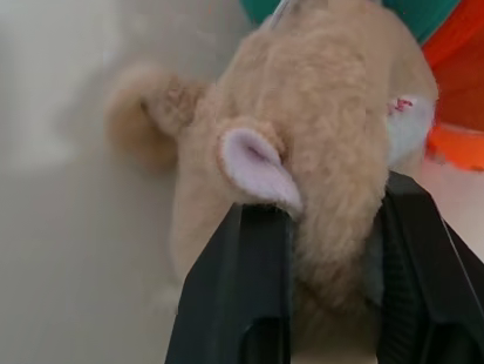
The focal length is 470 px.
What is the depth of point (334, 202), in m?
0.072
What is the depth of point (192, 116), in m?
0.117
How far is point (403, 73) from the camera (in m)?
0.101
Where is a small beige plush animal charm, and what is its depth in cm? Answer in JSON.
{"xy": [322, 99], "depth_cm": 7.9}
